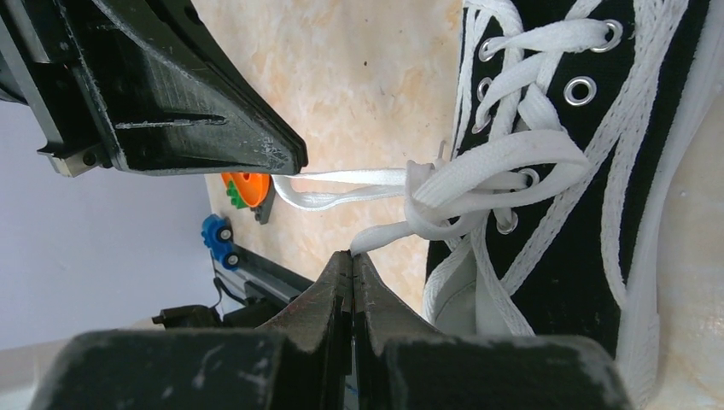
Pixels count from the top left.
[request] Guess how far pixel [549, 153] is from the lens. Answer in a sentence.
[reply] From the lens, pixel [549, 153] is about 10.4cm away.
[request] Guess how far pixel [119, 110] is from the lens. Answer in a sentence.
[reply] From the lens, pixel [119, 110] is about 16.1cm away.
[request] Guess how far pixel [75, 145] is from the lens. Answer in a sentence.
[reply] From the lens, pixel [75, 145] is about 15.9cm away.
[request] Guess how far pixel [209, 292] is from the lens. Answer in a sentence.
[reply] From the lens, pixel [209, 292] is about 76.9cm away.
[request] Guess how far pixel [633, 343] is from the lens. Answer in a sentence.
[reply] From the lens, pixel [633, 343] is about 12.8cm away.
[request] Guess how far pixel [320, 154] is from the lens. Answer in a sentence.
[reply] From the lens, pixel [320, 154] is about 33.8cm away.
